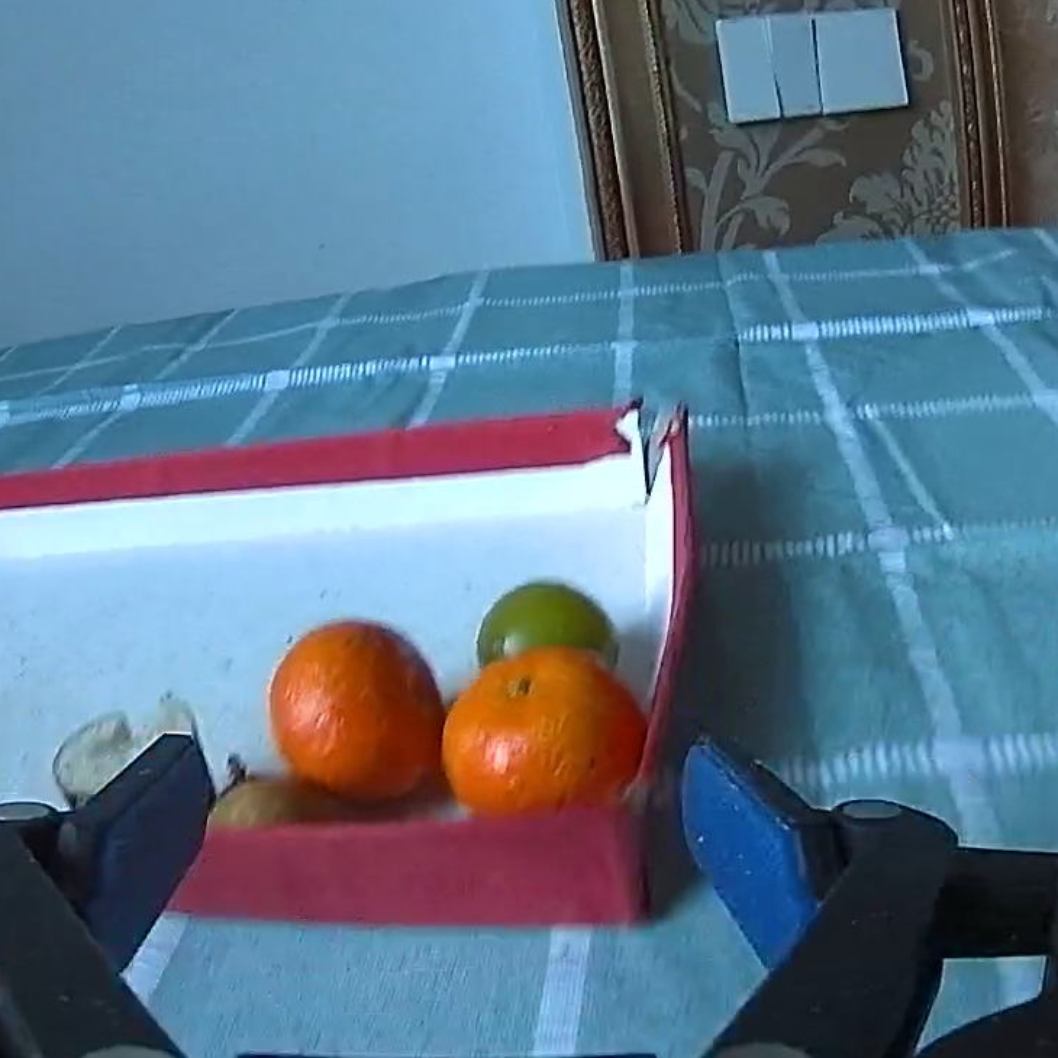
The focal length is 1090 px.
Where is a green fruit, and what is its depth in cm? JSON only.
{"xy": [534, 613], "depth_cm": 25.8}
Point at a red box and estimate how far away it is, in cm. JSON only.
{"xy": [26, 606], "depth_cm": 36.5}
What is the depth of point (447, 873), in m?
0.20
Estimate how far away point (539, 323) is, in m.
0.57
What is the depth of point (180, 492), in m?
0.39
